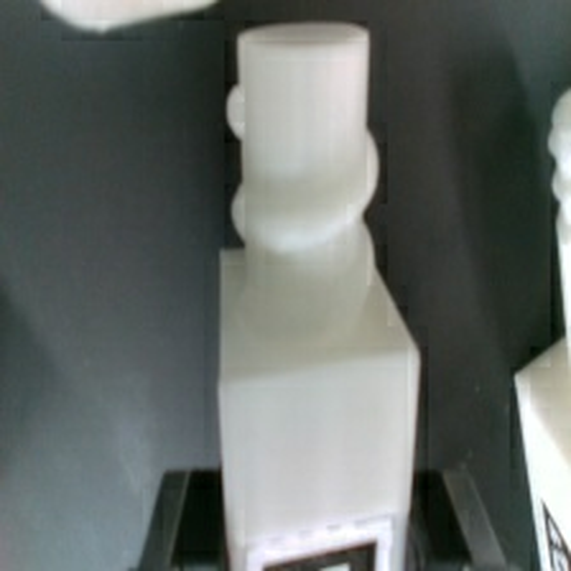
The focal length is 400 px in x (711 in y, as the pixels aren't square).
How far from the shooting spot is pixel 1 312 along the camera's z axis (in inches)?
3.74

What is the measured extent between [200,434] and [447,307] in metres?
0.07

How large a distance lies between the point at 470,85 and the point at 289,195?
0.05m

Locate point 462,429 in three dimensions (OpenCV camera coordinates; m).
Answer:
(0.051, 0.025, 0.118)

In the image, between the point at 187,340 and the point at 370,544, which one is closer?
the point at 370,544

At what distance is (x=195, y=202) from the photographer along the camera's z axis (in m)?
0.09

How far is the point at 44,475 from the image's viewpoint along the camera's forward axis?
108 millimetres

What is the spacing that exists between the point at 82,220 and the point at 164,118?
23 millimetres

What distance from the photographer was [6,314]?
9.5 centimetres

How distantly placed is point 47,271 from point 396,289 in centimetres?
8.5

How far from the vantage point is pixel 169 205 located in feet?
0.30

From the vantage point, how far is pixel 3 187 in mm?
88

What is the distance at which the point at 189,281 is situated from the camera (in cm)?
9.8

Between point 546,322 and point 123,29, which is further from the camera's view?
point 546,322

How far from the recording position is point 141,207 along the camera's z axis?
92 mm

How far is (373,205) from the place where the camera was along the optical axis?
98mm

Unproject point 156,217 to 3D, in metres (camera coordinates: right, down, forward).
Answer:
(-0.031, -0.008, 0.093)

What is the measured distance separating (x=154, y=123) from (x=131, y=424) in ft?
0.15

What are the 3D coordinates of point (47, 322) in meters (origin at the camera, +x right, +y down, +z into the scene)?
(-0.058, 0.006, 0.097)

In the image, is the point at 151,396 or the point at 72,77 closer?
the point at 72,77

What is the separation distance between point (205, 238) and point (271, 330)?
35mm
